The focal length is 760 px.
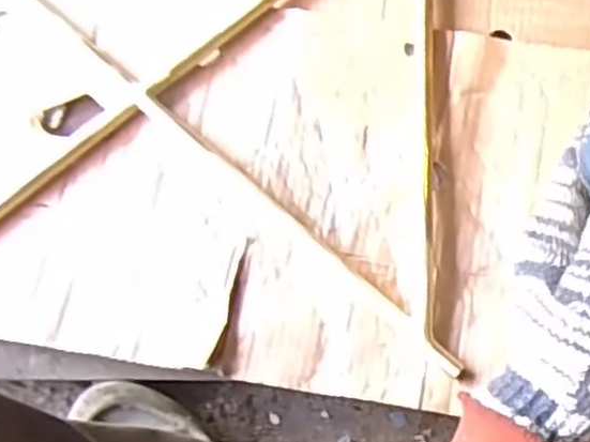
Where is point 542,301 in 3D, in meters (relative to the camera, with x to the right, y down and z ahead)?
(0.097, 0.031, 0.286)

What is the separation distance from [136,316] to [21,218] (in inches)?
5.29

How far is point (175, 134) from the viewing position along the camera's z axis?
684 mm

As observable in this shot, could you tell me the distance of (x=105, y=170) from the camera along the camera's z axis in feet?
2.272

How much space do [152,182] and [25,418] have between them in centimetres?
36.7

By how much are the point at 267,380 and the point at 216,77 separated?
0.881 feet

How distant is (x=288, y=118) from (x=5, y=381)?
0.331 m

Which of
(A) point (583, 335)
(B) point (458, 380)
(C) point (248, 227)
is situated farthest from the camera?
(C) point (248, 227)

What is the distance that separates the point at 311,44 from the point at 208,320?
258 millimetres

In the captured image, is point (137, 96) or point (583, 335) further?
point (137, 96)

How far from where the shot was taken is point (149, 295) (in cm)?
65.3

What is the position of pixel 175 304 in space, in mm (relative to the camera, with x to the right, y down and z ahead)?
(-97, 70, 645)

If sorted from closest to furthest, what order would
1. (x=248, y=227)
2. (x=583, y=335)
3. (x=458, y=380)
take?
1. (x=583, y=335)
2. (x=458, y=380)
3. (x=248, y=227)

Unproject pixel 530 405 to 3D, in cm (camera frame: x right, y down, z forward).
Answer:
(9.4, 7.3, 28.9)

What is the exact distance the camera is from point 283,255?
649mm

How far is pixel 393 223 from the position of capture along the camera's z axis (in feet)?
2.118

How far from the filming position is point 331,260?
0.642 metres

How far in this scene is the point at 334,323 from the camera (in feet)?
2.065

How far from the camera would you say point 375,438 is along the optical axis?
2.092 ft

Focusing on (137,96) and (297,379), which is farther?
(137,96)

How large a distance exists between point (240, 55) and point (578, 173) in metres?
0.441

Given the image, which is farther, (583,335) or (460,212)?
(460,212)

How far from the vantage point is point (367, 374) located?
612 mm
